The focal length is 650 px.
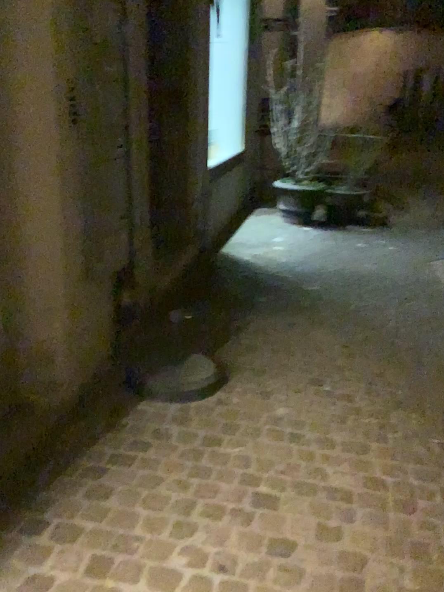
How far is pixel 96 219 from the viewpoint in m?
2.79

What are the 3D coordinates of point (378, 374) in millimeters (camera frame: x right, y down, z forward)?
(785, 395, 3286)

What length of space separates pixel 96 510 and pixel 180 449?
1.54 ft

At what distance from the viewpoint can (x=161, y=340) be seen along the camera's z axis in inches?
136

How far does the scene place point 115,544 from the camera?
6.38ft

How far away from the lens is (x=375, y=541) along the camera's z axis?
2040 millimetres

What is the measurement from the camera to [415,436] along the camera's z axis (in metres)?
2.69

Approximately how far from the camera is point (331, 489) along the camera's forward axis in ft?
7.52

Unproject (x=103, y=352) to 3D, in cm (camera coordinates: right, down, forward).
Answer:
(-54, 26, 297)

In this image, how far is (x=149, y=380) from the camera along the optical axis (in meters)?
2.92

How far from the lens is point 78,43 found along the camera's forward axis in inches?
98.3

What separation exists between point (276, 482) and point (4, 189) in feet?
4.89

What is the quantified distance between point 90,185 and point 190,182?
229 centimetres

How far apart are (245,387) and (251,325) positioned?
0.82m

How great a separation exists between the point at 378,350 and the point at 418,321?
607 millimetres

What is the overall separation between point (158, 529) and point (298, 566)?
0.44 m

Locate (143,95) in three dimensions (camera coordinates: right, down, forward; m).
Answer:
(-0.33, -0.84, 2.78)

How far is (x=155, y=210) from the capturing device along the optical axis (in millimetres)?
4815
